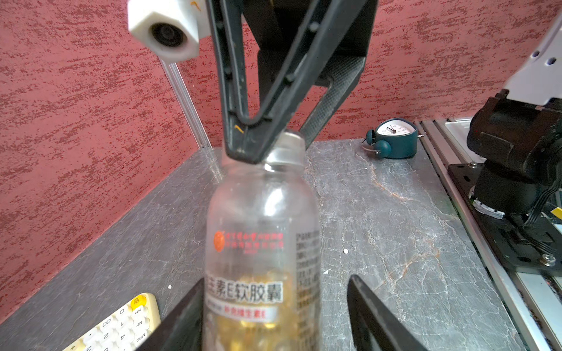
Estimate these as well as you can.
Input: Looking through the camera, which side of the bottle at [276, 315] does the teal alarm clock at [393, 139] not sit on, left or right?
Output: left
Input: Which side of the teal alarm clock at [393, 139] needs a block so the bottle at [276, 315] can't slide sideways into it, right or left, from the camera's view?
Output: left
Input: Advising a photographer using on-camera flash on two matching objects: which risks being overexposed, the teal alarm clock at [393, 139] or the bottle at [276, 315]?
Output: the bottle
